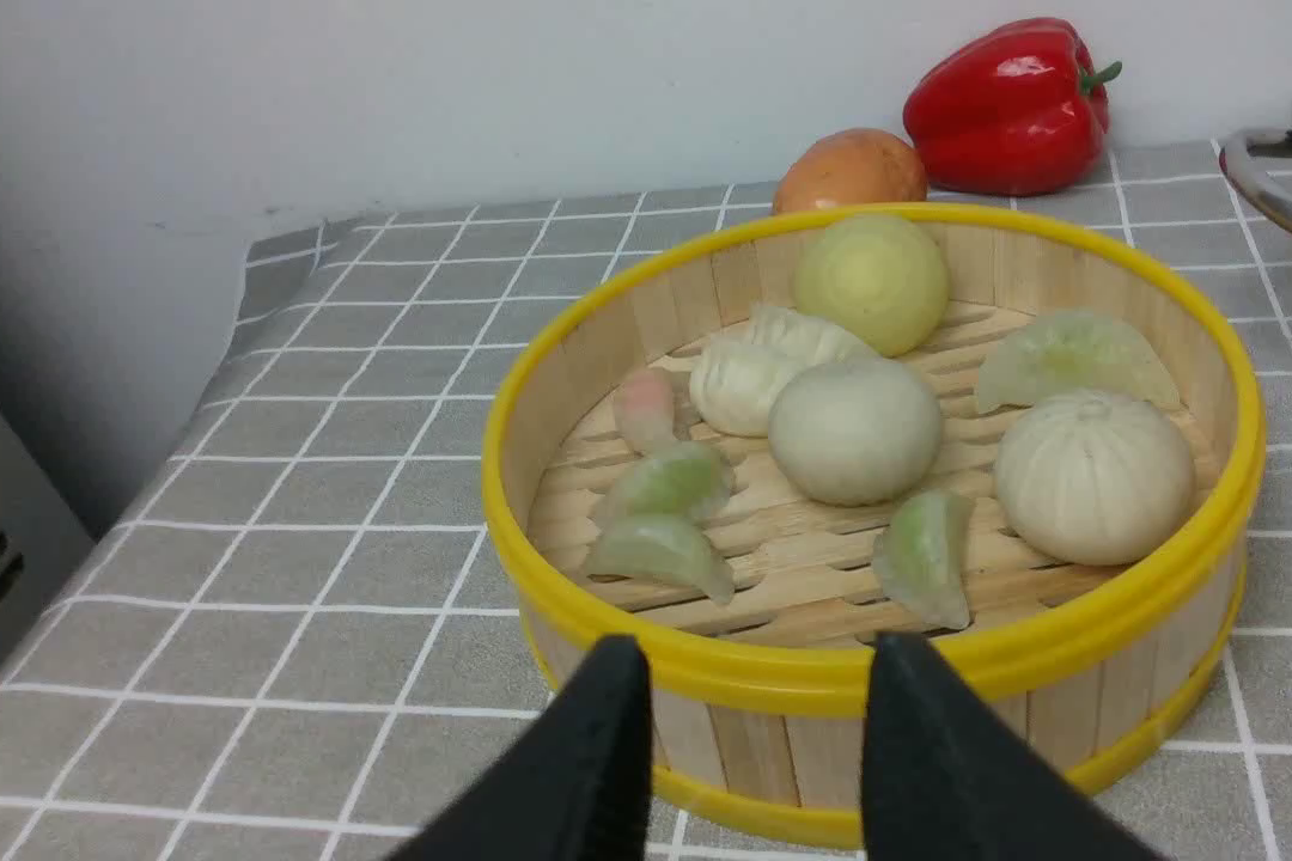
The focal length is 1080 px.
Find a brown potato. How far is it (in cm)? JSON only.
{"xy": [849, 173], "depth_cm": 44.1}
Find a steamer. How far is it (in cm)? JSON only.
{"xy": [1161, 670], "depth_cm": 25.5}
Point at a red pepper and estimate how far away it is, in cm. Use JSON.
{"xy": [1005, 109], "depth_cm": 47.9}
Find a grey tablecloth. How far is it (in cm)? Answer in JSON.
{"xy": [324, 502], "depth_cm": 40.5}
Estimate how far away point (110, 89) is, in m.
0.582
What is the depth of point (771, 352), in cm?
36.9
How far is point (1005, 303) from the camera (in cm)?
40.8
